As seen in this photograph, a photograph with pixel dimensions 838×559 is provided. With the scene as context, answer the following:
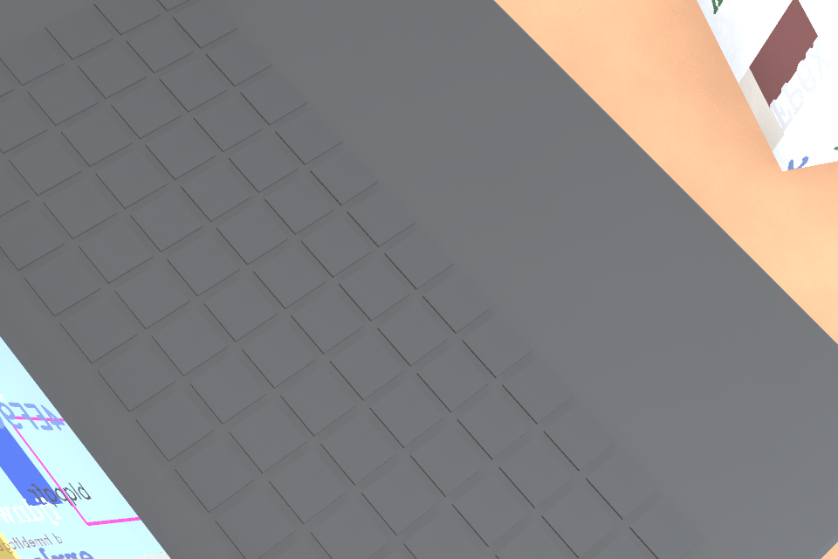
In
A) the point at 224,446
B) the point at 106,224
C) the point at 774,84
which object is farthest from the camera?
the point at 774,84

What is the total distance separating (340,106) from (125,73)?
0.07 m

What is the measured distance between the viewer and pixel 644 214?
0.44 m

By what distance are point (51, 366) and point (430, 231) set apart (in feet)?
0.41

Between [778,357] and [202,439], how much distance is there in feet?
0.61

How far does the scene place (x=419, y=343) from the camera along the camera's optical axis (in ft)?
1.30

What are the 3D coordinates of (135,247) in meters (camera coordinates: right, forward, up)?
(-0.087, 0.395, 0.010)

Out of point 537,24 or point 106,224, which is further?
point 537,24

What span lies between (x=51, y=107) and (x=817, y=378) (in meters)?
0.26

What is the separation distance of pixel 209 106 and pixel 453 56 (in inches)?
3.51

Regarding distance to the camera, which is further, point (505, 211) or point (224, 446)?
point (505, 211)

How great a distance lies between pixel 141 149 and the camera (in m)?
0.41

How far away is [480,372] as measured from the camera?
1.302ft

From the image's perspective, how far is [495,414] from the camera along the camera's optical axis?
0.39 m

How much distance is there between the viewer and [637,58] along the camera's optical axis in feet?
1.59

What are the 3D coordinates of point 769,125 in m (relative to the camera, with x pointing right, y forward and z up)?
(0.129, 0.472, 0.057)

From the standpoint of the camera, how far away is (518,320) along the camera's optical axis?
40.8cm

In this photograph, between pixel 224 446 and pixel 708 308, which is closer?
pixel 224 446

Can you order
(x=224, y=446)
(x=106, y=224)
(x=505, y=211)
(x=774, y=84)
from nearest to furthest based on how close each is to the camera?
1. (x=224, y=446)
2. (x=106, y=224)
3. (x=505, y=211)
4. (x=774, y=84)

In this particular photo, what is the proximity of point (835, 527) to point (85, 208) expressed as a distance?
0.825 ft

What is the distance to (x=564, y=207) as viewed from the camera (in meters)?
0.43

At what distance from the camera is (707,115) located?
47.8 cm

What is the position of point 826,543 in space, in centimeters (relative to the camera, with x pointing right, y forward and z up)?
(12.4, 39.0, -8.0)
